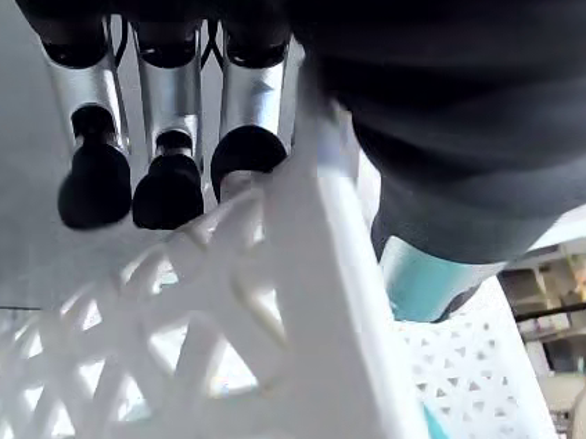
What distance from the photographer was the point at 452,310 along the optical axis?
10.5cm

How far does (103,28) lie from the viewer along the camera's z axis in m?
0.092

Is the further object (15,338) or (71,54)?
(15,338)

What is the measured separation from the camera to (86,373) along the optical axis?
0.093 meters

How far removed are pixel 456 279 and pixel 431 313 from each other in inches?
0.71

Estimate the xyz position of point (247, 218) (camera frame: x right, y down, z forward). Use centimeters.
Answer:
(-0.8, 0.0, 7.2)

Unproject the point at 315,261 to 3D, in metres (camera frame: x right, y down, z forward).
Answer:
(0.003, 0.006, 0.062)

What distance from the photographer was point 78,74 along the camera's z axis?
0.328 ft

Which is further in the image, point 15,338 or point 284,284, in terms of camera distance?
point 15,338

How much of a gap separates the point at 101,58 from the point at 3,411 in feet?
0.329

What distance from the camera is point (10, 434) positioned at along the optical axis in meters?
0.107

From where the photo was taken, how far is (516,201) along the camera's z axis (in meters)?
0.066

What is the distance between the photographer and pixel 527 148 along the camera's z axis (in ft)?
0.185

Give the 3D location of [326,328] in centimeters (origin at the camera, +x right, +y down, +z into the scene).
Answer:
(0.4, 1.5, 5.8)

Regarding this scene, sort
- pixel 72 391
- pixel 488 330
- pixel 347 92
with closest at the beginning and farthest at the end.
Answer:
pixel 347 92 < pixel 72 391 < pixel 488 330

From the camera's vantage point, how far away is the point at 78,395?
0.093 metres

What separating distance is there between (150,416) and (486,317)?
0.585 ft

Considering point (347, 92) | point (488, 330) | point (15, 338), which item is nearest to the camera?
point (347, 92)

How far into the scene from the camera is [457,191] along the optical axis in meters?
0.066

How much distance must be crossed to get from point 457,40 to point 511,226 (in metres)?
0.035

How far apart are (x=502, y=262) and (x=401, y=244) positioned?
0.060 ft

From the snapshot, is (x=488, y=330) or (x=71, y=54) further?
(x=488, y=330)
